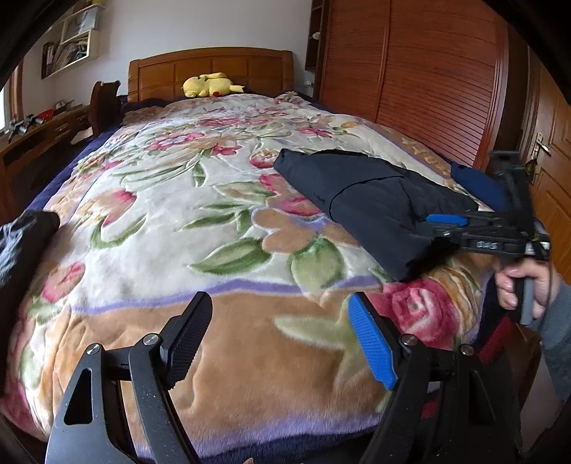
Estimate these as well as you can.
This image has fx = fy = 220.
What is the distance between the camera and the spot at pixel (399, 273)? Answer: 216 millimetres.
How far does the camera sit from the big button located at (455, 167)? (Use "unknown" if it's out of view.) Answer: unknown
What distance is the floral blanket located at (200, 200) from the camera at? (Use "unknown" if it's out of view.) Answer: 338 millimetres.
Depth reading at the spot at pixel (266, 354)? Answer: 153 millimetres.
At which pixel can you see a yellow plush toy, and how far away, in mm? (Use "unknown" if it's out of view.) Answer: (211, 84), 1214 millimetres
